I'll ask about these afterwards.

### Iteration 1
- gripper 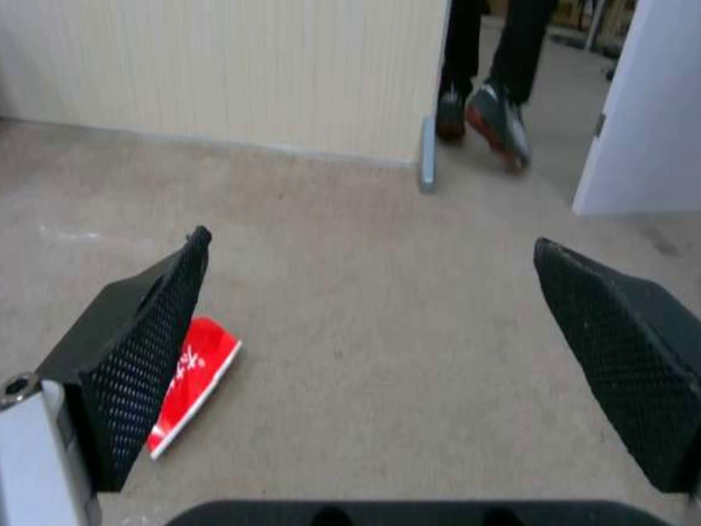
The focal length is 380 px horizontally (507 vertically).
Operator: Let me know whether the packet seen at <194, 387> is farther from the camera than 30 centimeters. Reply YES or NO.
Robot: YES.
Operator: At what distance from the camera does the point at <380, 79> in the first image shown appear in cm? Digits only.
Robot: 103.0
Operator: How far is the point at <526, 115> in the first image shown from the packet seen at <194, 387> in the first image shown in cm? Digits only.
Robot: 151.4

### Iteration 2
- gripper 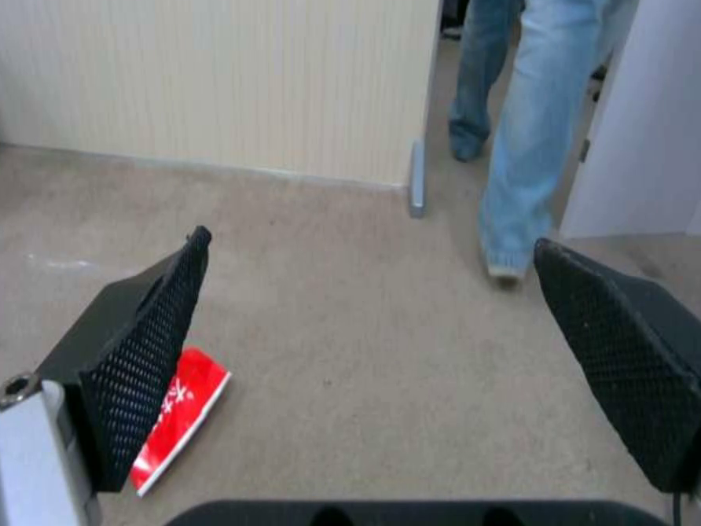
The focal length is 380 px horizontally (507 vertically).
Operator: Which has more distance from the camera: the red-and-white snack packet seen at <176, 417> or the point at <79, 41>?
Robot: point at <79, 41>
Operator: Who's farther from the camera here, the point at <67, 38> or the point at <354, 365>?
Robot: point at <67, 38>
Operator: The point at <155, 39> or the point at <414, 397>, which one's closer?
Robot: point at <414, 397>

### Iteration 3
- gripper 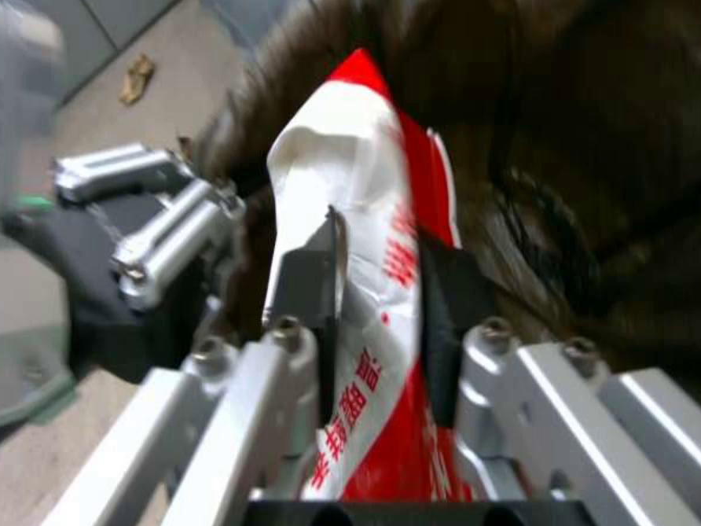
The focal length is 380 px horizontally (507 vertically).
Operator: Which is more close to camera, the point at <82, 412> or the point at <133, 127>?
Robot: point at <82, 412>
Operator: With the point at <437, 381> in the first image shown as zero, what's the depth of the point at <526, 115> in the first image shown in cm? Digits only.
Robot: 98.4

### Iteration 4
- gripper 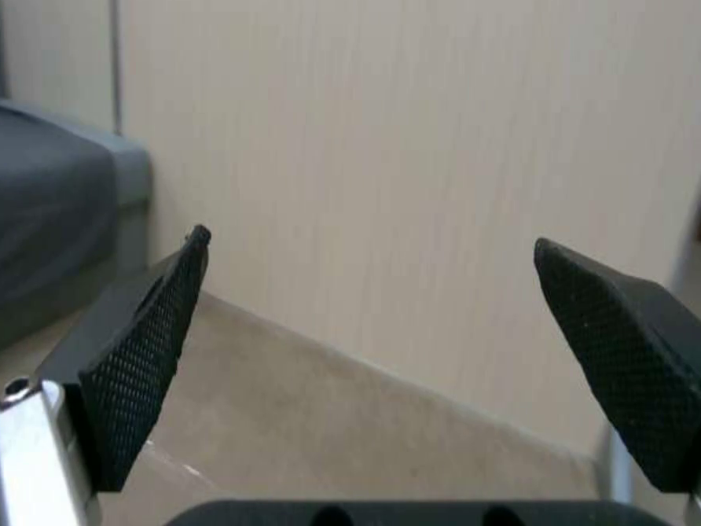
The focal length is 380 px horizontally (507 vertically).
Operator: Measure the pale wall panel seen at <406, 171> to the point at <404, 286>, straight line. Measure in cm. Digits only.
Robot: 19.8
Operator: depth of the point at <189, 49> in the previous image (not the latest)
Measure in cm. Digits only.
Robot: 136.4
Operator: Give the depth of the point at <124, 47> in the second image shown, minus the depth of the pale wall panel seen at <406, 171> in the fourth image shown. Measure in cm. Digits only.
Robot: 15.0

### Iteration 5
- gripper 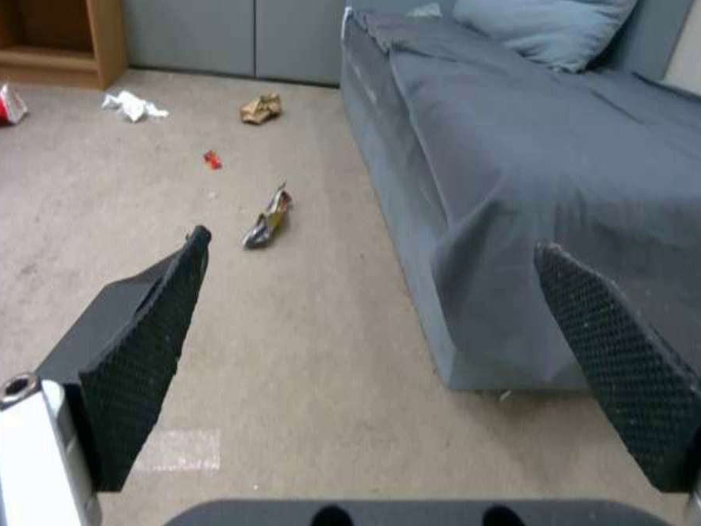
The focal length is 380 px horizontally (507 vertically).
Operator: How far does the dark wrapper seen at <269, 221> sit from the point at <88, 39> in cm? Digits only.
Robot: 119.9
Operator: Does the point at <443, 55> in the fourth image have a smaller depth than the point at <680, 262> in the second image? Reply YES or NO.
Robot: YES.
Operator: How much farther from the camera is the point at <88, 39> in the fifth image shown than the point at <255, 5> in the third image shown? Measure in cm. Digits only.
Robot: 93.2
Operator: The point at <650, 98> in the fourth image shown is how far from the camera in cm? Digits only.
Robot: 68.1
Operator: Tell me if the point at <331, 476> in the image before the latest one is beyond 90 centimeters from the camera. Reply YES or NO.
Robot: NO.
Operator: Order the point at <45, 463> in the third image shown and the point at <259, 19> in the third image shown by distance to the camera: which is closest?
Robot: point at <259, 19> in the third image shown
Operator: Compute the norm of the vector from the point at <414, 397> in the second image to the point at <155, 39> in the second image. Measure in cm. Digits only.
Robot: 92.2
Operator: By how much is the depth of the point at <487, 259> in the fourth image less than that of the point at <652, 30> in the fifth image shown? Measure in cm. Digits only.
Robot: 15.6
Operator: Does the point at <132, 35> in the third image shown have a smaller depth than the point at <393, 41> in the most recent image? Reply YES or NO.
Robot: NO.
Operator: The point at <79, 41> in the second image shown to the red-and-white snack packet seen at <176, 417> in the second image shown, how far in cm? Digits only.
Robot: 89.1
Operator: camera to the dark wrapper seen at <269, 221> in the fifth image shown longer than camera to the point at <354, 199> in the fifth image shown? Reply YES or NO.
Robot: NO.
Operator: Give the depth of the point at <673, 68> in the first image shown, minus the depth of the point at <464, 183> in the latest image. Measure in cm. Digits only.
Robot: 37.2
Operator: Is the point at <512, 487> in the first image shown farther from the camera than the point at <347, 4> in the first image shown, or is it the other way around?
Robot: point at <347, 4> in the first image shown
